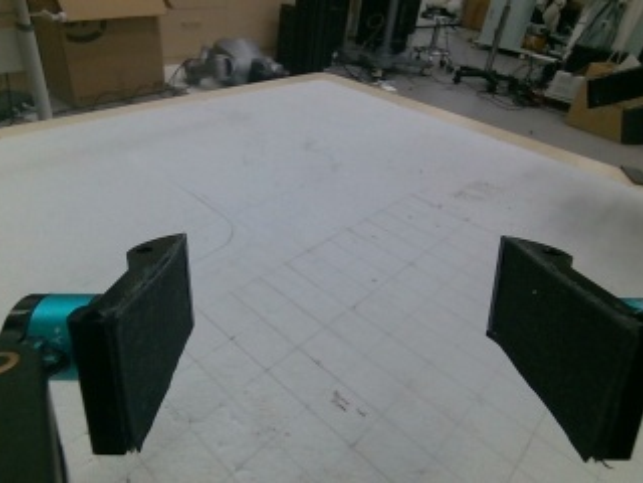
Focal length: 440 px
Q1. From the camera's point of view, is the surface at (571, 101) or the surface at (414, 149) farther away? Answer in a sentence.
A1. Of the surface at (414, 149) and the surface at (571, 101), the more distant from the viewpoint is the surface at (571, 101).

Q2. Quick one: depth of the surface at (109, 323) in cm? Answer in a sentence.
A2. The estimated depth of the surface at (109, 323) from the camera is 6.5 cm.

Q3. How much distance separates the camera from the surface at (109, 280) in cm? Answer in a sentence.
A3. Along the camera's viewing axis, the surface at (109, 280) is 22.0 cm out.

Q4. Along the viewing direction, how far away is the surface at (499, 180) in cm? Answer in a sentence.
A4. Along the camera's viewing axis, the surface at (499, 180) is 38.8 cm out.

Q5. Estimate the camera's range to the surface at (601, 43). (in cm) Answer in a sentence.
A5. The camera is separated from the surface at (601, 43) by 303.9 cm.

